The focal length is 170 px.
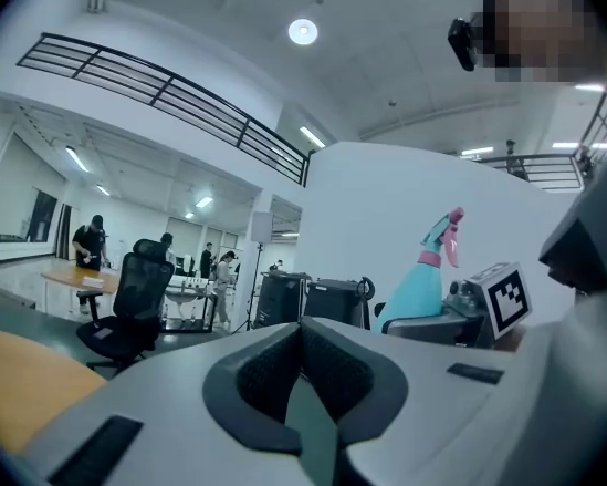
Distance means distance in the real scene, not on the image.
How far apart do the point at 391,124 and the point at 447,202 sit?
4340 millimetres

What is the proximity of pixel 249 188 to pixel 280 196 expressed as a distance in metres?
0.54

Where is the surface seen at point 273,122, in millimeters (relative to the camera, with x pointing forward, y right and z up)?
(2931, -599, 2467)

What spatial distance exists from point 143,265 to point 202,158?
1.54m

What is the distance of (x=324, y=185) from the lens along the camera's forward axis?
2.96m

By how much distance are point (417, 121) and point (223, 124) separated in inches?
211.32

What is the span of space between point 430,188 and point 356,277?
1.53 metres

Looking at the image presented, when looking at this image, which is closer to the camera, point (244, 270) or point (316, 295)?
point (316, 295)

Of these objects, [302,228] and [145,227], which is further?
[145,227]

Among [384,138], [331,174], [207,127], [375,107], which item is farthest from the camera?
[384,138]

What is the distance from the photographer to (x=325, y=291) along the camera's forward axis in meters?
1.55

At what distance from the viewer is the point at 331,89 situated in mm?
3551

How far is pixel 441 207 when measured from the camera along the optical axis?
1692 mm

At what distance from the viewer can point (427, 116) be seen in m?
3.54

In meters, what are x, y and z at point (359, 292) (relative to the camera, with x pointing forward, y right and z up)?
(1.228, 0.433, -0.383)

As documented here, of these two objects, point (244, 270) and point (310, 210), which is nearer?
point (244, 270)

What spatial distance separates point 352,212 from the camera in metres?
2.48

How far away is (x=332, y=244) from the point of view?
2588 millimetres

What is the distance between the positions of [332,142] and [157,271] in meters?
4.92

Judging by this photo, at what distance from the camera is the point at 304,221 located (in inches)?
121.12

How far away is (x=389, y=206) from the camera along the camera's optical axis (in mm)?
2118

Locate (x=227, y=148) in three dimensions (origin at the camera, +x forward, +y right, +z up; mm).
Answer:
(2096, -1103, 1366)

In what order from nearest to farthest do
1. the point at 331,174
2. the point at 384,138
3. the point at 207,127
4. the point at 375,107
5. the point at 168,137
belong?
the point at 168,137 → the point at 207,127 → the point at 331,174 → the point at 375,107 → the point at 384,138
